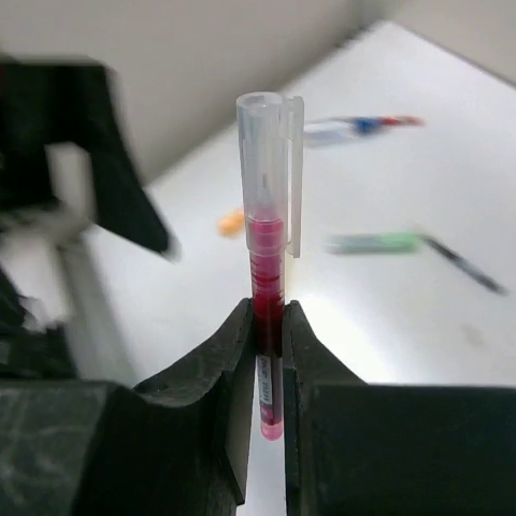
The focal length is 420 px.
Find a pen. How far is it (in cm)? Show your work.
Pixel: (469, 269)
Opposite edges: (422, 235), (503, 294)
Span in the image = sqrt((503 - 422)^2 + (294 - 235)^2) = 100 px
Actual span: about 12.2 cm
Depth = focal length * actual span / span in the image = 420 * 12.2 / 100 = 51.2 cm
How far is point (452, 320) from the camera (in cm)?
49.8
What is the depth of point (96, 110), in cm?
24.5
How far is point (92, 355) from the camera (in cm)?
64.1
